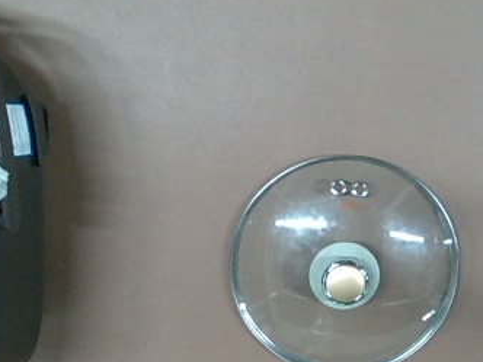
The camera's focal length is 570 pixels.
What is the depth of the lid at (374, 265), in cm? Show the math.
True size ~ 23.8 cm
Edges: (232, 265), (457, 265)
Size in the image = 457 - 232 = 225 px
Depth = focal length * true size / size in the image = 570 * 23.8 / 225 = 60.3 cm
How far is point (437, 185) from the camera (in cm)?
57.7
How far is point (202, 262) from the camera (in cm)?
60.6
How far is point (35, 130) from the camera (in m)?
0.517
